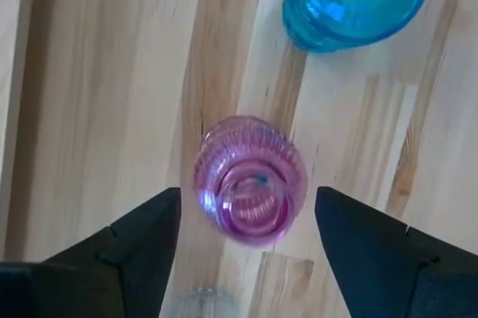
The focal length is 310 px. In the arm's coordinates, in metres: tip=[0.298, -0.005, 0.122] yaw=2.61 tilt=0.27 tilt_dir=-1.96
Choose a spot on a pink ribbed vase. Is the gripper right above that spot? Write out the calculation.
Pink ribbed vase: at (263, 192)
Where the gripper would land: (250, 188)
Offset right in the image ≈ 0.005 m
Offset up in the image ≈ -0.001 m
Image right, in the arm's axes = (cos(yaw), sin(yaw)) = (cos(2.61), sin(2.61)) = (-0.862, 0.507)
Image up, in the arm's axes = (-sin(yaw), cos(yaw)) = (-0.507, -0.862)
Move = offset right × image right + offset up × image up = 0.005 × (-0.862, 0.507) + (-0.001) × (-0.507, -0.862) = (-0.004, 0.003) m
Target = tip + move = (0.298, -0.005) + (-0.004, 0.003) = (0.294, -0.002) m
Distance to move = √((-0.004)² + 0.003²) = 0.005 m
Lined up (within 0.02 m)? 0.005 < 0.02, so yes
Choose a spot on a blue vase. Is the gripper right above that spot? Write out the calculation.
Blue vase: at (349, 10)
Where the gripper would land: (250, 188)
Offset right in the image ≈ 0.048 m
Offset up in the image ≈ 0.083 m
Image right, in the arm's axes = (cos(yaw), sin(yaw)) = (cos(2.61), sin(2.61)) = (-0.862, 0.507)
Image up, in the arm's axes = (-sin(yaw), cos(yaw)) = (-0.507, -0.862)
Move = offset right × image right + offset up × image up = 0.048 × (-0.862, 0.507) + 0.083 × (-0.507, -0.862) = (-0.083, -0.047) m
Target = tip + move = (0.298, -0.005) + (-0.083, -0.047) = (0.215, -0.052) m
Distance to move = √((-0.083)² + (-0.047)²) = 0.095 m
Lined up (within 0.02 m)? 0.095 ≥ 0.02, so no
